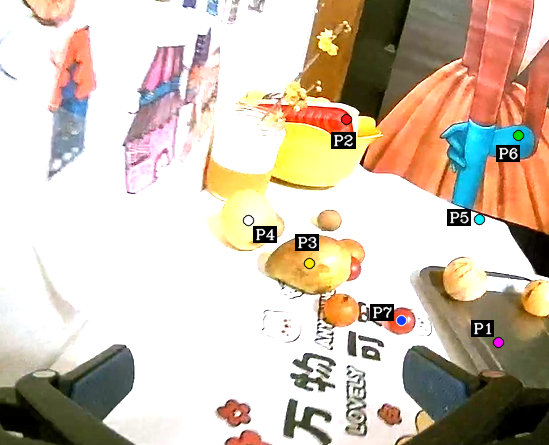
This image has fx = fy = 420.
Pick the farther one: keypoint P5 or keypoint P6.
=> Keypoint P6.
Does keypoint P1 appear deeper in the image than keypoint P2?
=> No.
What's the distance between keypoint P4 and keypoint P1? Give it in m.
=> 0.276 m.
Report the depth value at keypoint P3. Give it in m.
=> 0.355 m.
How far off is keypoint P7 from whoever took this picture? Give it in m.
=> 0.348 m.
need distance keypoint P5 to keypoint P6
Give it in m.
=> 0.397 m.
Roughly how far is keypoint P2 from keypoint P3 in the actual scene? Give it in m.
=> 0.281 m.
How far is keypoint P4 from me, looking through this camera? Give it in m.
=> 0.397 m.
